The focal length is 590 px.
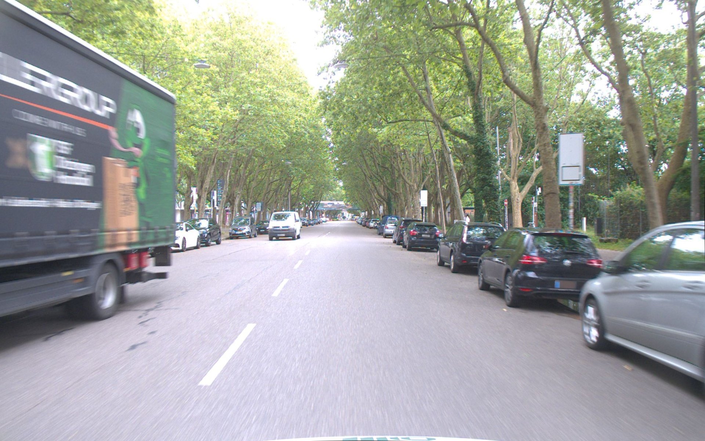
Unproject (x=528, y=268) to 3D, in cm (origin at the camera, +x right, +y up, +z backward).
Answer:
(308, -89, -1073)

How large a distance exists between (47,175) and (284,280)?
7.58m

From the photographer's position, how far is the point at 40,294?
721 centimetres

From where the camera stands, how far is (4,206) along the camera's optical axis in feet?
21.1

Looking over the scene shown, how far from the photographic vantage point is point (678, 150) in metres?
26.1

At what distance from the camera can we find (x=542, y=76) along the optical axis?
1918 cm

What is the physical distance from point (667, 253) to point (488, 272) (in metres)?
7.22

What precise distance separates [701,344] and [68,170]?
745 centimetres

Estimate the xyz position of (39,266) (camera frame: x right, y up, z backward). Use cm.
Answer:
(-439, -66, -817)

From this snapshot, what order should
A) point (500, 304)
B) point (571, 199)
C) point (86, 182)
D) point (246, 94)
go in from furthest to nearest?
point (571, 199) → point (246, 94) → point (500, 304) → point (86, 182)

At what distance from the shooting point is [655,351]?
6203 millimetres

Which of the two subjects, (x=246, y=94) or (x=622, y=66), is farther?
(x=246, y=94)

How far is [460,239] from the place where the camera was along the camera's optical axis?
17351mm

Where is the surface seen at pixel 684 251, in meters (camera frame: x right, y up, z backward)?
(3.30, -0.33, -5.99)

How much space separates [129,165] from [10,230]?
11.0 ft

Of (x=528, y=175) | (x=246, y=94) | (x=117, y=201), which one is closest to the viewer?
(x=117, y=201)

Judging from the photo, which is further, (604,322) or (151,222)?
(151,222)

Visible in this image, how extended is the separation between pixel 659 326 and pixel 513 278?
515 cm

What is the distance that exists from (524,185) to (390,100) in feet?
65.3

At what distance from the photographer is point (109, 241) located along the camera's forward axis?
28.9 ft

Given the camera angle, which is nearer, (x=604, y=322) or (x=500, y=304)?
(x=604, y=322)

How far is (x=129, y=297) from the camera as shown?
32.0ft

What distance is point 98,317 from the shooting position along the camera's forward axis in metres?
9.01
